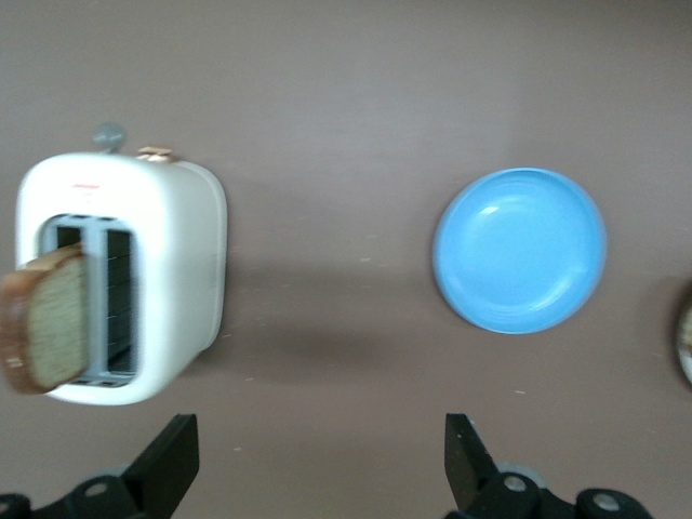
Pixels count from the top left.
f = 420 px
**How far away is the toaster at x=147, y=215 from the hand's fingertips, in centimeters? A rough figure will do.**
about 26 cm

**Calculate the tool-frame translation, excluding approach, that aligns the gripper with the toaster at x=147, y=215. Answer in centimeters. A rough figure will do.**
left 16 cm, up 9 cm

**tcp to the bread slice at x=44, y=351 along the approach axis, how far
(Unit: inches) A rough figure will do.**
about 6 in

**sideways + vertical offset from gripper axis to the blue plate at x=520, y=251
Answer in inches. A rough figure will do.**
right 9 in, up 2 in

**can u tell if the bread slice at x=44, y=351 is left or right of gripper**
left

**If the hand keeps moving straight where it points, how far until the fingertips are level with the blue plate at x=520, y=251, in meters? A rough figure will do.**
about 0.35 m

